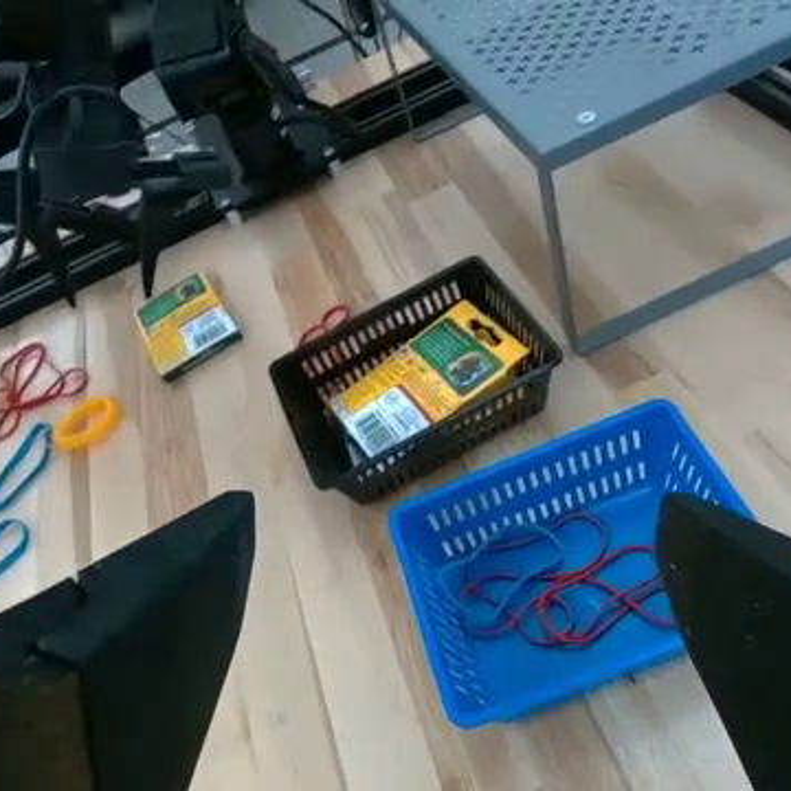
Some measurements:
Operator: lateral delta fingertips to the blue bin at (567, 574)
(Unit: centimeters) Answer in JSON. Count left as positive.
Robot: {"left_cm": -8.1}
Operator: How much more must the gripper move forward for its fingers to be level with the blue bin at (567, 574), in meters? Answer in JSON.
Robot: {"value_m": 0.217}
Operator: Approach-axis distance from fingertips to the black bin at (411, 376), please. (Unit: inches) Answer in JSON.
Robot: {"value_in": 12.8}
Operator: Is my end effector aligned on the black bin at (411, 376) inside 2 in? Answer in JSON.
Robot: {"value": false}
